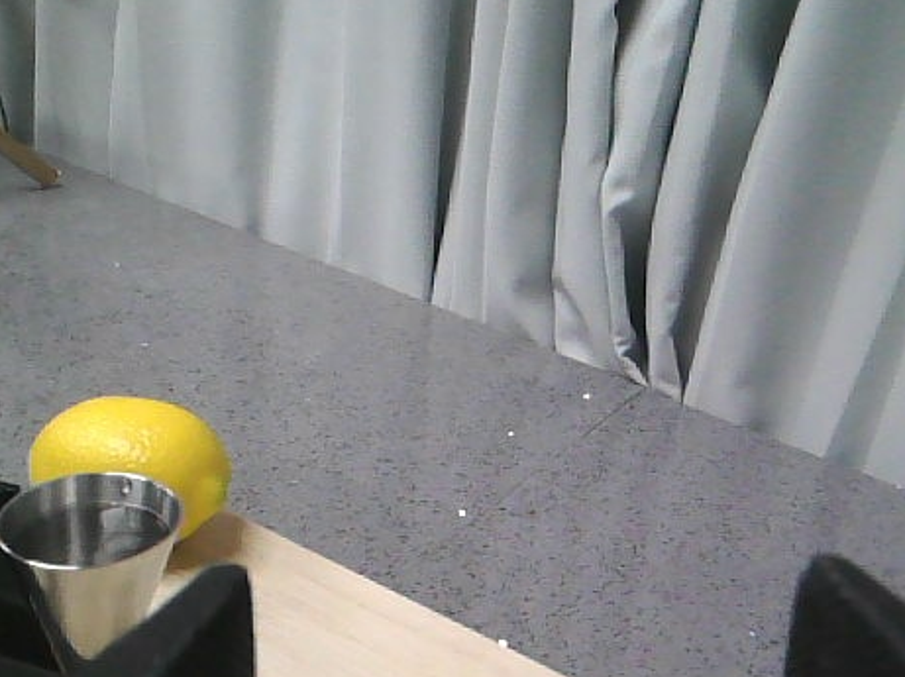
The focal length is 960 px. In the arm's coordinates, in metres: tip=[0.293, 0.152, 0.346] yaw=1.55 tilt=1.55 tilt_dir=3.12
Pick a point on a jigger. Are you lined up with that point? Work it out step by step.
Jigger: at (89, 552)
Going straight down, the gripper lands: below the picture
Error right in the picture ≈ -0.116 m
Error up in the picture ≈ 0.141 m
Picture right, in the arm's axes = (cos(yaw), sin(yaw)) = (cos(1.55), sin(1.55)) = (0.021, 1.000)
Picture up, in the arm's axes = (-sin(yaw), cos(yaw)) = (-1.000, 0.021)
Move = error right · picture right + error up · picture up = -0.116 · (0.021, 1.000) + 0.141 · (-1.000, 0.021) = (-0.143, -0.113) m
Target = tip + move = (0.293, 0.152) + (-0.143, -0.113) = (0.150, 0.039) m
Distance to move = √((-0.143)² + (-0.113)²) = 0.182 m
Lined up (within 0.02 m)? 0.182 ≥ 0.02, so no
